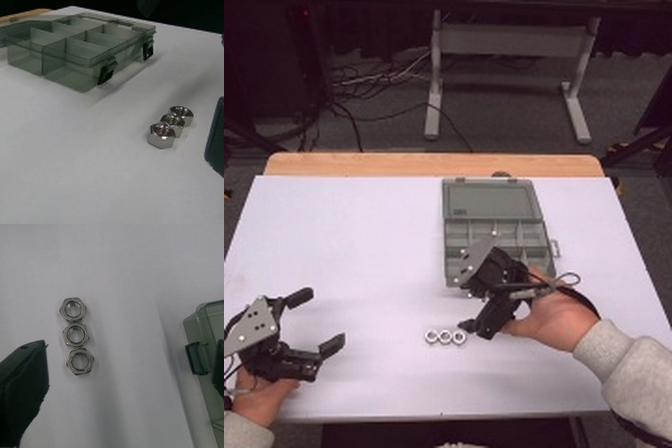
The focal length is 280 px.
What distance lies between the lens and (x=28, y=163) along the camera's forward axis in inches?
8.04

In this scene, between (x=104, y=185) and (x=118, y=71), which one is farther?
(x=118, y=71)

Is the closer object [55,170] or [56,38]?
[55,170]

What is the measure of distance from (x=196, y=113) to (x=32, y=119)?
17.5 centimetres

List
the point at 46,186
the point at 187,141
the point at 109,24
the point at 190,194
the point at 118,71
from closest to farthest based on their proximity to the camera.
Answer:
the point at 46,186 → the point at 190,194 → the point at 187,141 → the point at 118,71 → the point at 109,24

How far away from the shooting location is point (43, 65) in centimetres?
32.7

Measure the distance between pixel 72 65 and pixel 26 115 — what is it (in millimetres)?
87

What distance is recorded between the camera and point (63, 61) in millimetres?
315

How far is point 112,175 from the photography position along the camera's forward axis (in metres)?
0.211

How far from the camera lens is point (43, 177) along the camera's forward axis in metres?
0.195

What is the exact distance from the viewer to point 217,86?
1.282 feet

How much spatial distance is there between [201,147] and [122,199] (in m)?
0.103

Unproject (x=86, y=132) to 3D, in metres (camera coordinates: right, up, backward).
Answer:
(-0.024, -0.019, -0.253)

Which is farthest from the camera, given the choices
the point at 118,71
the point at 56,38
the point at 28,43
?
the point at 118,71

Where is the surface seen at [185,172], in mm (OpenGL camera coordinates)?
(55, -47, -229)

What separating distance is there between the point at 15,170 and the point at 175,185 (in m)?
0.118

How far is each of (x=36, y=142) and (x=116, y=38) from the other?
0.698 ft

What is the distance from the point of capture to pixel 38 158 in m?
0.211

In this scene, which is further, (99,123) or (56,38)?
(56,38)

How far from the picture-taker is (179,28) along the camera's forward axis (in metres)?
0.659

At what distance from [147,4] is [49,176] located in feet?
0.643

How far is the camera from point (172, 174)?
0.739ft

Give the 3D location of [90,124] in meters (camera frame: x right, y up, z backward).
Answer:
(-0.022, -0.012, -0.265)
